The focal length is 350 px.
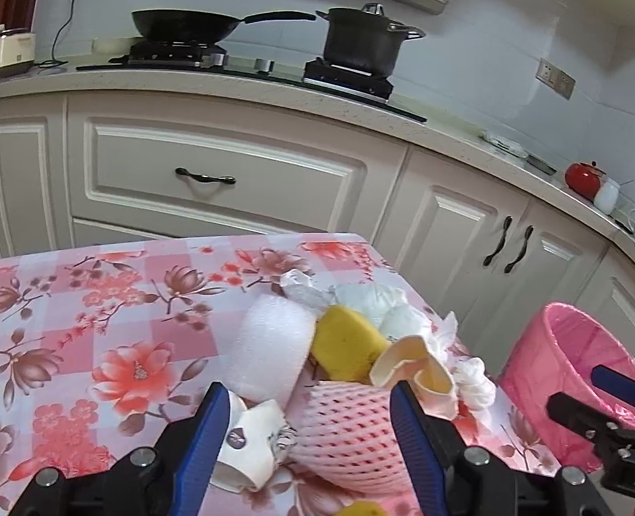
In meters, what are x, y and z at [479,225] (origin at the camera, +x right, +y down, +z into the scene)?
(0.345, -0.078, 0.687)

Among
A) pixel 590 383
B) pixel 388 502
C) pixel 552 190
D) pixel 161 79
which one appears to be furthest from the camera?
pixel 552 190

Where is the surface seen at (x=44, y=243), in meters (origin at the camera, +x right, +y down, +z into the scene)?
(-0.777, -0.073, 0.767)

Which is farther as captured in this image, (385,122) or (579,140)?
(579,140)

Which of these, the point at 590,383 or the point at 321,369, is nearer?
the point at 321,369

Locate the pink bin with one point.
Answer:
[565,351]

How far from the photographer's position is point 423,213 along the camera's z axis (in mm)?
687

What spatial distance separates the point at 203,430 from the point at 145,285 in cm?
29.7

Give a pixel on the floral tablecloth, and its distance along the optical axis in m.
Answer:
(31, 384), 0.200 m

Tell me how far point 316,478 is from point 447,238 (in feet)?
1.985

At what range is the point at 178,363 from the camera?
0.271 m

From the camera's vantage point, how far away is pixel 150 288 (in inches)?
13.42

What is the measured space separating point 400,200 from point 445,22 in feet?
2.571

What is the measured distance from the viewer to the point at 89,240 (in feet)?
2.480

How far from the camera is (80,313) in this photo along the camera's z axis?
0.925 feet

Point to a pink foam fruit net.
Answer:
(352, 440)

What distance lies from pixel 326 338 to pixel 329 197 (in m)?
0.447

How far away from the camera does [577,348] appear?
1.443ft

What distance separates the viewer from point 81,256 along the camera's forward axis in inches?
13.92

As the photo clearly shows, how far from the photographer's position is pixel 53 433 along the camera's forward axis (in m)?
0.176

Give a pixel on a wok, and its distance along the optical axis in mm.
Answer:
(189, 27), 696 mm

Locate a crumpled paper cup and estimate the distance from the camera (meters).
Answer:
(250, 452), 0.176 meters
